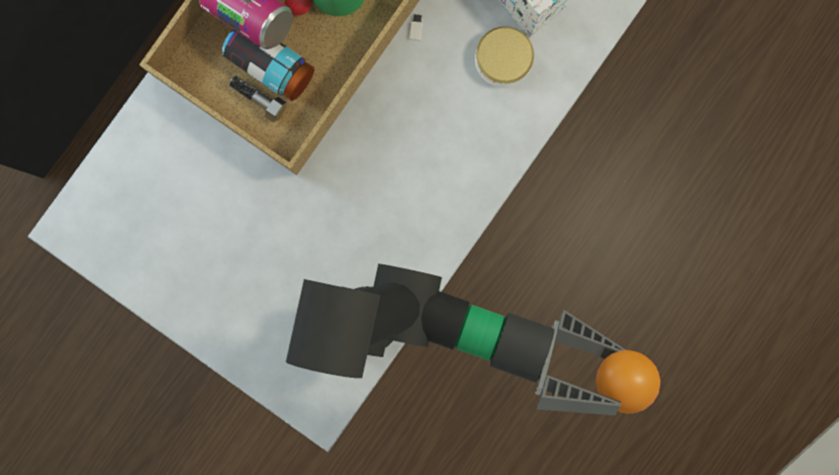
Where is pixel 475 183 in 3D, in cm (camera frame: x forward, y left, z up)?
(151.8, -8.2, 7.9)

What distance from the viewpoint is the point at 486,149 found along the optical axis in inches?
59.87

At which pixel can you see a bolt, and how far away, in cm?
[259,99], 149.6 cm

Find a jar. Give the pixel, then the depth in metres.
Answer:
(269,64), 1.461 metres

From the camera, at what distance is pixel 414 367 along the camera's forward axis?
2312mm

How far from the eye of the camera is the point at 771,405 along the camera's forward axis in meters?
2.308

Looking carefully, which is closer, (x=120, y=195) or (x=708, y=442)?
(x=120, y=195)

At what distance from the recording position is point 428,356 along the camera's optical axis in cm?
231.3

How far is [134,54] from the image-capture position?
2350 millimetres

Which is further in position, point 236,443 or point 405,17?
point 236,443

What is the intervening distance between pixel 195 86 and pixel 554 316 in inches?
43.09

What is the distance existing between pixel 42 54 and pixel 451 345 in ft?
3.960

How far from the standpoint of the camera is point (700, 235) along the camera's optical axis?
2.331 metres

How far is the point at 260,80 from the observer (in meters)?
1.482

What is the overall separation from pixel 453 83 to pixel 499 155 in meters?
0.127

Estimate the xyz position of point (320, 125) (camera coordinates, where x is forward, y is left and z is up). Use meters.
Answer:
(1.447, 0.140, 0.158)

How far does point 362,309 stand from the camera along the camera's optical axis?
944 mm

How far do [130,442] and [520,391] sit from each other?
881 mm

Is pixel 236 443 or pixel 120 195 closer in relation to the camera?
pixel 120 195
